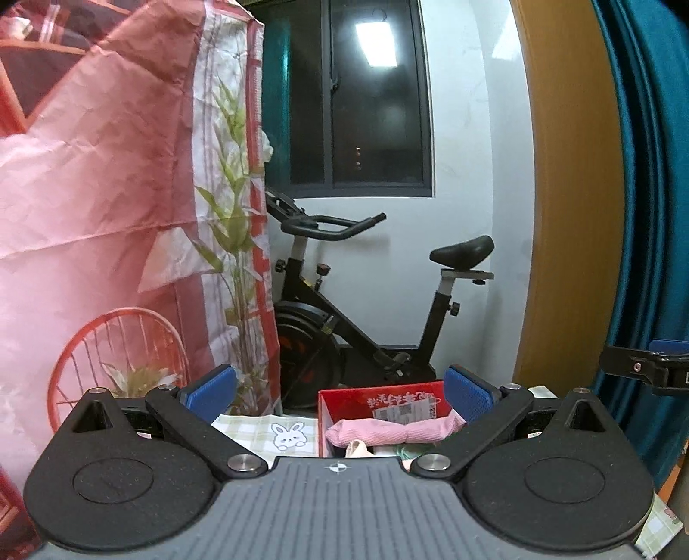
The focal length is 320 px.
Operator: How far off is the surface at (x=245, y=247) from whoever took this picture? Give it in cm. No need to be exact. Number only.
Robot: 99
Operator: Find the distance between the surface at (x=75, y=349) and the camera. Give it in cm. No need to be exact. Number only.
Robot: 41
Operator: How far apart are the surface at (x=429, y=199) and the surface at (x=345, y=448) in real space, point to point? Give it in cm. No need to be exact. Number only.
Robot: 117
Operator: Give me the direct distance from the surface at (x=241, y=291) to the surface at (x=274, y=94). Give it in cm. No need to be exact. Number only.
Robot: 127
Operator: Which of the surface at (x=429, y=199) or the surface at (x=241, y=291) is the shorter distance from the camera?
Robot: surface at (x=241, y=291)
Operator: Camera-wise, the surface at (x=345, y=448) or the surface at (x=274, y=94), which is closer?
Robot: surface at (x=345, y=448)
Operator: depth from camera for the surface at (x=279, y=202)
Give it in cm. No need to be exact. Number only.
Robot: 124
